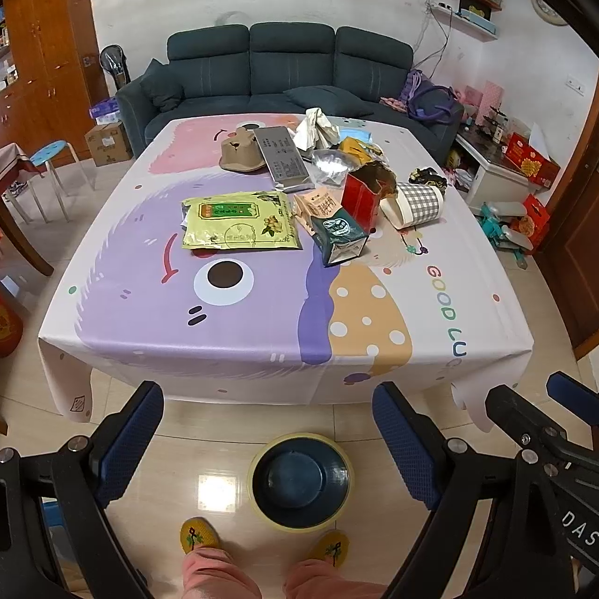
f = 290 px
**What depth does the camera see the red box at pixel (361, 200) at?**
Roughly 31.5 cm from the viewpoint.

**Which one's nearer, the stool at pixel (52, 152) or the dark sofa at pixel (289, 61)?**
The stool, I think.

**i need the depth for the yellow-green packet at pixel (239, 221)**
Approximately 33.7 cm.

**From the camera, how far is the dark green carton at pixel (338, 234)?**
The camera is 31.0 cm from the dark green carton at pixel (338, 234).

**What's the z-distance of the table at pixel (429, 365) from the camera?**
I'd estimate 27.1 cm.

